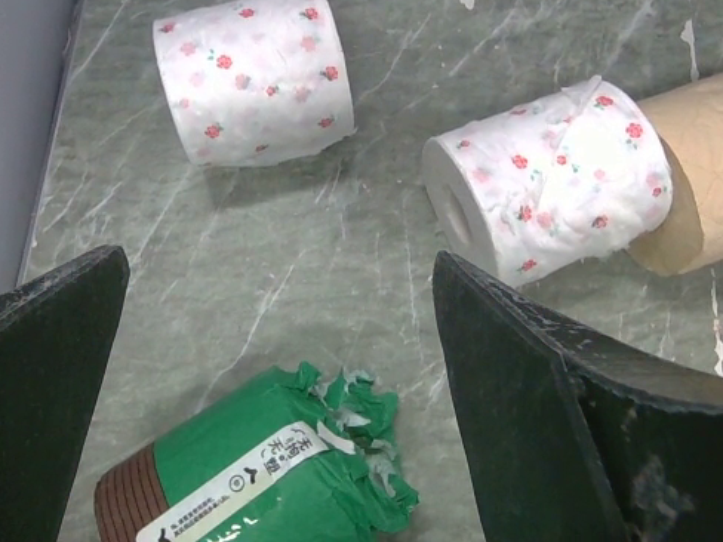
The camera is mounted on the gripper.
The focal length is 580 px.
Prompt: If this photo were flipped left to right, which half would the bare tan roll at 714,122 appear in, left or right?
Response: left

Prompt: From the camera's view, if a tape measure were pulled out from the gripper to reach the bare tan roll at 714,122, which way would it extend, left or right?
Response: right

